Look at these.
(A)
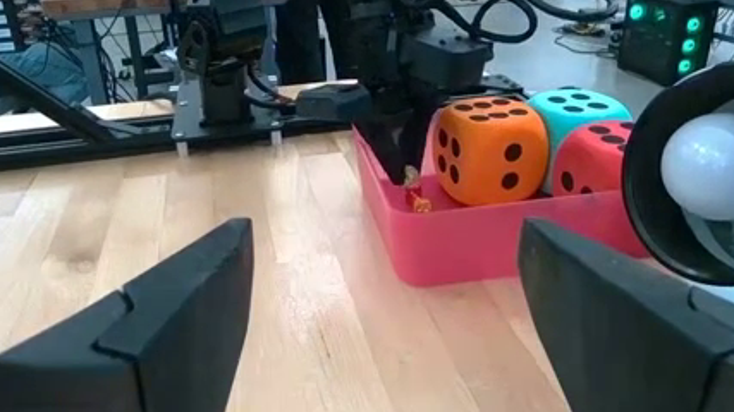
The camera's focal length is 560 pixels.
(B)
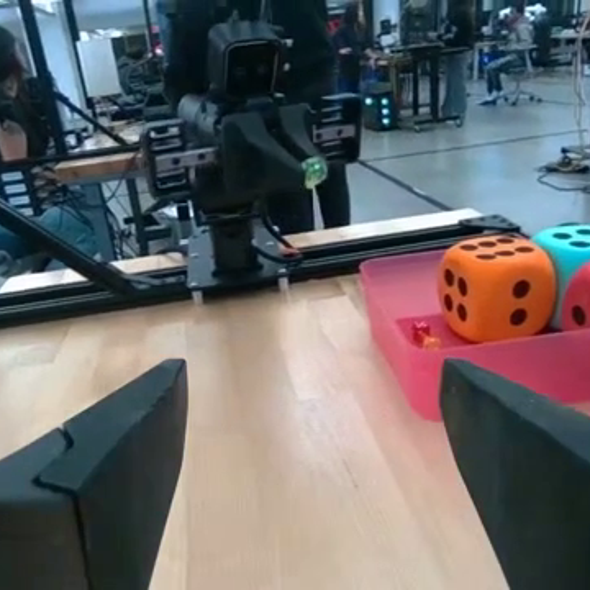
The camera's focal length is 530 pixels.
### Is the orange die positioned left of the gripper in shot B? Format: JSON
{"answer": false}

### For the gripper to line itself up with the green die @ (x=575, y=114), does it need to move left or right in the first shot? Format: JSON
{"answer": "right"}

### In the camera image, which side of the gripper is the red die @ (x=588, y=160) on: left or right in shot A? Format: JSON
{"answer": "right"}

